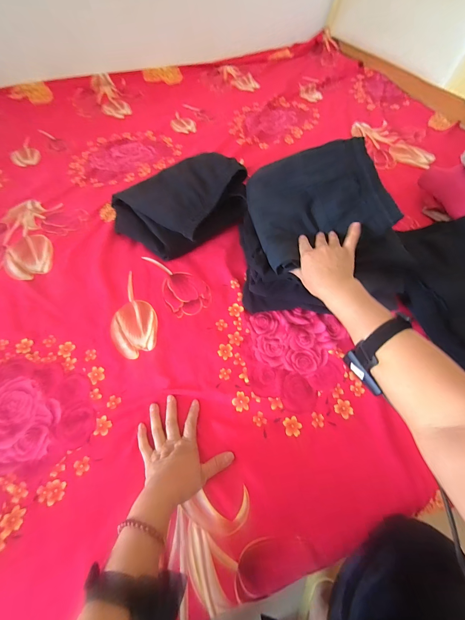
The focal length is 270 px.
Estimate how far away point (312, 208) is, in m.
0.502
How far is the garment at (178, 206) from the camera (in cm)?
68.2
